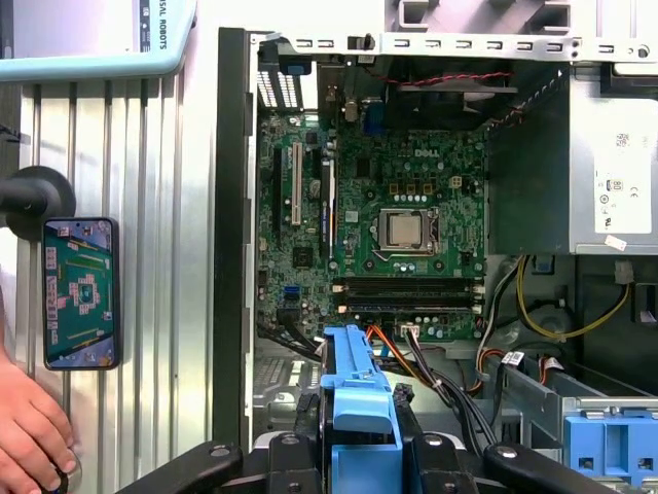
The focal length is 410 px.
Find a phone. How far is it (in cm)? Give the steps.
Position in the image: (80, 246)
Opposite edges: (79, 219), (83, 369)
Apparent size = √((83 − 79)² + (369 − 219)²) = 150 px
True size ≈ 16.3 cm
Depth = focal length × true size ÷ apparent size = 410 × 16.3 ÷ 150 = 44.6 cm
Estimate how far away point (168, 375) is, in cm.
44.9
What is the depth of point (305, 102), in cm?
41.8
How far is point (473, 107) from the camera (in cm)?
34.3
